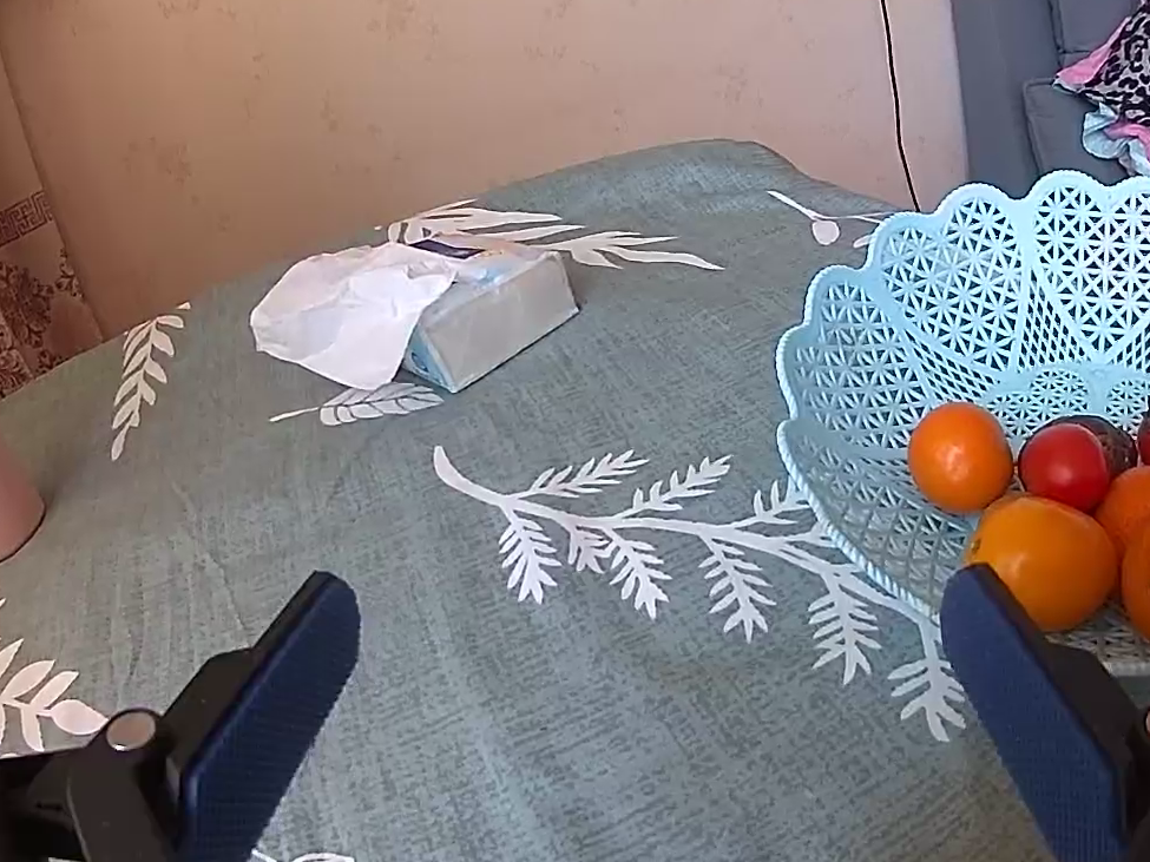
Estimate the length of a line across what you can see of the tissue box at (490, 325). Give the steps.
Physical size ~ 6.5 cm
Opposite edges: (487, 372), (497, 249)
Size in the image = sqrt((497 - 487)**2 + (372 - 249)**2) = 123 px
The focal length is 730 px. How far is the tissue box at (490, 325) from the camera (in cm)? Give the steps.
Depth = focal length * physical size / size in the image = 730 * 6.5 / 123 = 38.6 cm
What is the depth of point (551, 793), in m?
0.174
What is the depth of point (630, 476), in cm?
28.7
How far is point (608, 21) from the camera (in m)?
1.094
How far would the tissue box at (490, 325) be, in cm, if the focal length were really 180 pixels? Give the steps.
Depth = focal length * physical size / size in the image = 180 * 6.5 / 123 = 9.5 cm
